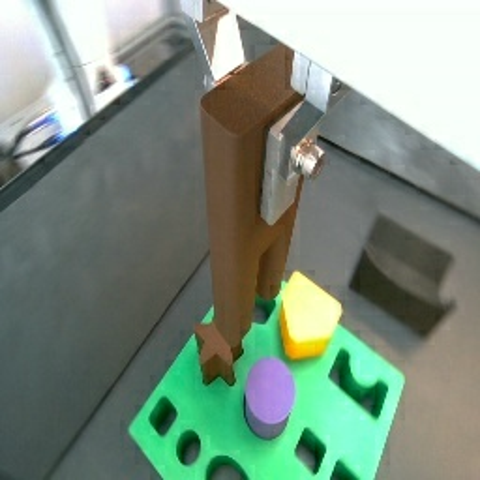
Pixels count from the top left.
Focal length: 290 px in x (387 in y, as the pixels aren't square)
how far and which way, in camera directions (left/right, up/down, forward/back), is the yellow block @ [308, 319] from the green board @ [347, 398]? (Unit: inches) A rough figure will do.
Left by 2 inches; up by 3 inches; back by 0 inches.
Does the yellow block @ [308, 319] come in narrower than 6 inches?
Yep.
